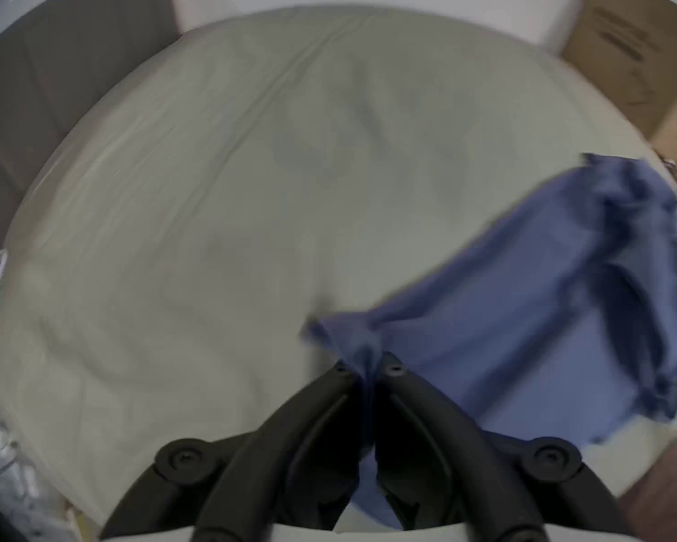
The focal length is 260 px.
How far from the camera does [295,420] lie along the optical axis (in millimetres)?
70

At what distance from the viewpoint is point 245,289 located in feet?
0.541

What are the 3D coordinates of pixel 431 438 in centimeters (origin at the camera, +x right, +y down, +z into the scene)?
(2.4, 4.8, 6.0)

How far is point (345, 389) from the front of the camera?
87mm

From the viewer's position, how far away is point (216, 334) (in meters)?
0.149

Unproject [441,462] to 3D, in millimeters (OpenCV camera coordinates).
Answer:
(24, 49, 51)

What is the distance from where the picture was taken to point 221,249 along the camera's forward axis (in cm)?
17.5

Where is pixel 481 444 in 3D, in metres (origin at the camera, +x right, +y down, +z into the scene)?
(0.036, 0.047, 0.051)

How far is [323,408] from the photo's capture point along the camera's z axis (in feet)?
0.252

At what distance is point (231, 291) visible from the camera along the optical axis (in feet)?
0.534

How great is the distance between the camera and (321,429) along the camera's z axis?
7.0 centimetres

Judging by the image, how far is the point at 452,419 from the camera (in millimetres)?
63
